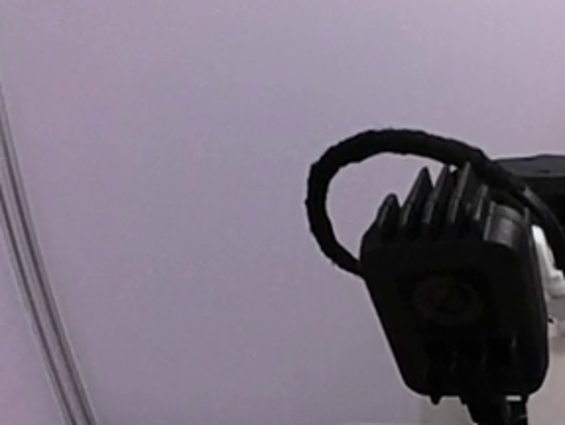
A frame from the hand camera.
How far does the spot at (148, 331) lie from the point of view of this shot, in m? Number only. 0.847
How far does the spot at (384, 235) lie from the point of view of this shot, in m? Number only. 0.145
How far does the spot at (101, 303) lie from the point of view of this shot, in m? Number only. 0.863
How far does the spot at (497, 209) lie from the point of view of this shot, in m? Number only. 0.139
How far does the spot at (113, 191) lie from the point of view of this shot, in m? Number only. 0.810
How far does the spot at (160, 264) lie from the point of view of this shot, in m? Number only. 0.812
